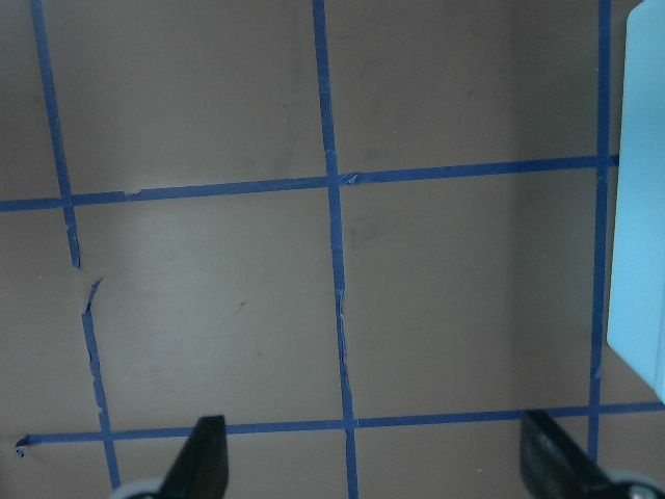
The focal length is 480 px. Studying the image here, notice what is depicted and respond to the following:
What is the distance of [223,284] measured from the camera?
1.498ft

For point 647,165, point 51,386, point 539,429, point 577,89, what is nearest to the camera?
point 539,429

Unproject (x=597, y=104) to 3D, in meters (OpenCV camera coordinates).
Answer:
(0.227, -0.125, 0.415)

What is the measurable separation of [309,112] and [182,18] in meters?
0.13

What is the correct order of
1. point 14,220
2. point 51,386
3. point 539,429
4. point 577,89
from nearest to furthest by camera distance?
point 539,429 < point 577,89 < point 14,220 < point 51,386

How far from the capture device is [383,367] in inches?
18.42

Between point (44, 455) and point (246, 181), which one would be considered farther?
point (44, 455)

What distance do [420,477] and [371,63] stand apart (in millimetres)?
402

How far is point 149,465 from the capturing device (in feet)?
1.63

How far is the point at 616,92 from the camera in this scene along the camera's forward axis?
1.351 ft

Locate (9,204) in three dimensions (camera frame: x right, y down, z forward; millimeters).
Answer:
(-303, -42, 448)

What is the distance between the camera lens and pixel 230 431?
0.49 m

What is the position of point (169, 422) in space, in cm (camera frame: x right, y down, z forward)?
(-16.6, 17.4, 48.7)

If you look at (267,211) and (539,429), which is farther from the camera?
(267,211)

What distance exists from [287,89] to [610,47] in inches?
10.87

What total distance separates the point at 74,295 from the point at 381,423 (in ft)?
1.06

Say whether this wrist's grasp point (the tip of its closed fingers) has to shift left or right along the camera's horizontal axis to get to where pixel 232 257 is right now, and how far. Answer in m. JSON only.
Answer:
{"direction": "left", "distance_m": 0.107}

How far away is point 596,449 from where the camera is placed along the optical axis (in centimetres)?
47.8

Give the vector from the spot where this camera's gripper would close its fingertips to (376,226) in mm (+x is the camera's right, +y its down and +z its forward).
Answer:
(27, -79, 281)

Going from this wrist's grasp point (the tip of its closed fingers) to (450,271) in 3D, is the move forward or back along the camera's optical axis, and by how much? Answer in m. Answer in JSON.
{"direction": "forward", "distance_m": 0.287}

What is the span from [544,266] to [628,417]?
0.18 m

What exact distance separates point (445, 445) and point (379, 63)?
14.48 inches

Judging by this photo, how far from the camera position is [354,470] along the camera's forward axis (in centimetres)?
49.1

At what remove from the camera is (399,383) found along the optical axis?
18.53 inches

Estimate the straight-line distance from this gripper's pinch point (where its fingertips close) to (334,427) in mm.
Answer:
344

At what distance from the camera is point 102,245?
1.487 feet

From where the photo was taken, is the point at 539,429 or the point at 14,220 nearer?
the point at 539,429
